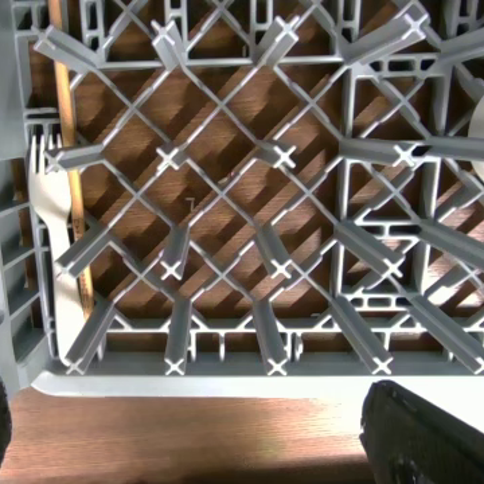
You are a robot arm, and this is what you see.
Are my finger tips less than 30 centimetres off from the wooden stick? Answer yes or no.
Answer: Yes
